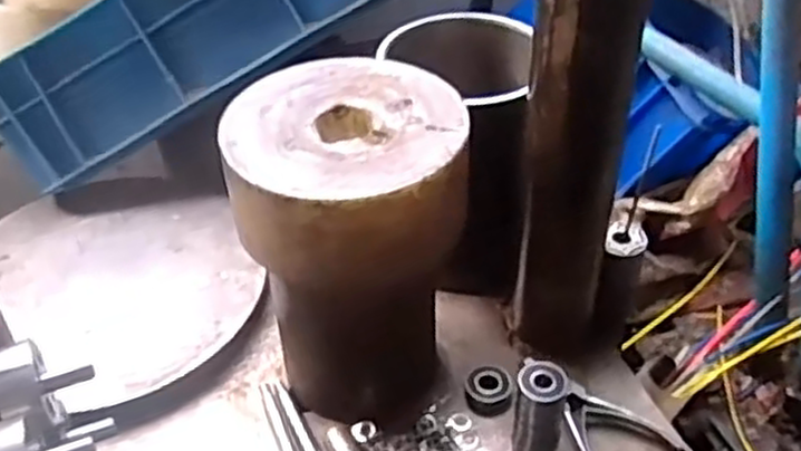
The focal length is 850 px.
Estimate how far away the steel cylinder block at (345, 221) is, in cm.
57.5
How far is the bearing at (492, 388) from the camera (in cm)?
61.5
